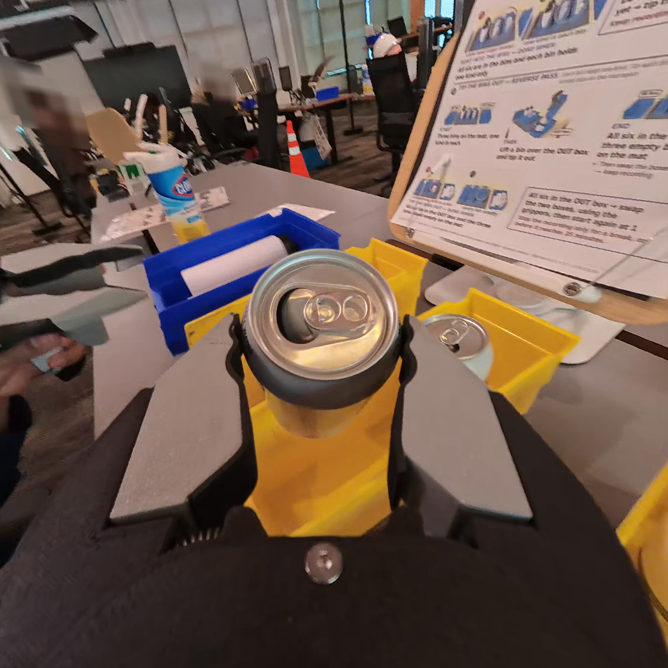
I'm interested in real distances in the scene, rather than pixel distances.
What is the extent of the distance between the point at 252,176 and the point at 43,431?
5.058ft

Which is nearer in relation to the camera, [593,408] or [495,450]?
[495,450]

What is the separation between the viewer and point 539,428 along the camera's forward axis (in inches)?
12.29

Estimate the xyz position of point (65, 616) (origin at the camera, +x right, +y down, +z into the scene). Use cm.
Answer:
(-4.0, 4.2, 4.4)

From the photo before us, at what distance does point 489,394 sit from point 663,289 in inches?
10.19

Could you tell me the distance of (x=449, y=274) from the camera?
1.789ft

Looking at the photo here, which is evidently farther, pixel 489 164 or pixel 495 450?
pixel 489 164

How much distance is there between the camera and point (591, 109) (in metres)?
0.283

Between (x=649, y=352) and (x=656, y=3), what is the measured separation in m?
0.306

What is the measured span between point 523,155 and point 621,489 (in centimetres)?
31.0

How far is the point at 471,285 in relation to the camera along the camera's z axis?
0.502 meters

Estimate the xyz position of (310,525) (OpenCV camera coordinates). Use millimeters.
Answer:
(-15, 114, 183)

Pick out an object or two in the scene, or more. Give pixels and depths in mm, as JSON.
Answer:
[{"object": "white bottle", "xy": [232, 263], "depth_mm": 561}, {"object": "wipes canister", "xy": [174, 192], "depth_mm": 738}]

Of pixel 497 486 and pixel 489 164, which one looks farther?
pixel 489 164

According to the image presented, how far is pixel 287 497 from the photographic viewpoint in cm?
29.3

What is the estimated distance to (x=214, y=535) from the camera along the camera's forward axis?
0.067 m

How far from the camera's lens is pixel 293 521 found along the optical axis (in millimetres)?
276

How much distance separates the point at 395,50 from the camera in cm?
294.8
